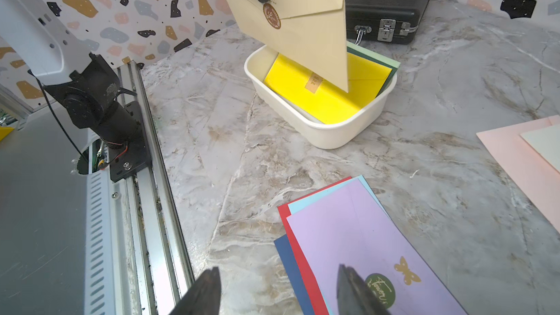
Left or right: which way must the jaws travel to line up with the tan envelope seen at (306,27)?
right
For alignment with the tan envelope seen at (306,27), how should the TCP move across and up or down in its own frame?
right 0.026 m, up 0.087 m
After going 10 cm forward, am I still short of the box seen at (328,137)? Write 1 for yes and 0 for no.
1
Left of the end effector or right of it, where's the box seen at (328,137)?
right
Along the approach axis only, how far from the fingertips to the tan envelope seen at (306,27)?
about 0.200 m
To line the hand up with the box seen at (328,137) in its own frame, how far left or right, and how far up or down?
right 0.066 m, down 0.040 m
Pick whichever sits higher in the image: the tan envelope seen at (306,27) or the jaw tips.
the tan envelope seen at (306,27)
